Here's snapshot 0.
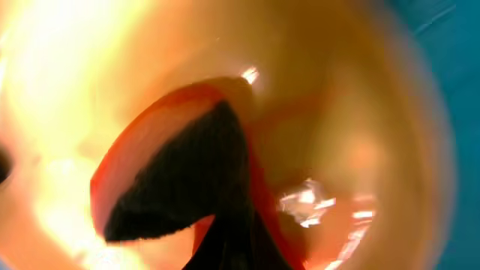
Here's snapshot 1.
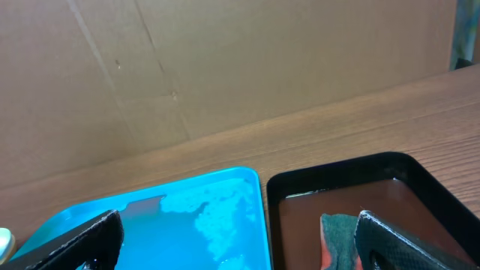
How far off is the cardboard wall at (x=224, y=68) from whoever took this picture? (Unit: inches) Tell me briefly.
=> Depth: 23.1 inches.
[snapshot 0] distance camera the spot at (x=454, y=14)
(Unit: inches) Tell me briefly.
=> Approximately 2.6 inches.
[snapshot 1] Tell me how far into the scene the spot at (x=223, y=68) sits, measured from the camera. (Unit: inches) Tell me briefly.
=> The depth is 23.1 inches.
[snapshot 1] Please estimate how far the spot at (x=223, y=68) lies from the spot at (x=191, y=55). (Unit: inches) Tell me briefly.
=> The distance is about 3.1 inches.
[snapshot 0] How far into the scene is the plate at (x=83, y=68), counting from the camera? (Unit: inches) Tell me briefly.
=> The depth is 3.6 inches.
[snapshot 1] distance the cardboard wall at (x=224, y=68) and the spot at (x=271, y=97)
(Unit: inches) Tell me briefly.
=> About 5.4 inches, straight-line.
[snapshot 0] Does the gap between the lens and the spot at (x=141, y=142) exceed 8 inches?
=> No
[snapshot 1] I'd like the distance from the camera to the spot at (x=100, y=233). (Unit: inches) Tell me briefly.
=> Estimated at 3.2 inches.
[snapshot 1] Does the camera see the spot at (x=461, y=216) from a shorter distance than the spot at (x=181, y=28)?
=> Yes
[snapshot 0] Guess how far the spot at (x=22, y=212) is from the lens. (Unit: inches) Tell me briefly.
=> 5.3 inches, roughly.
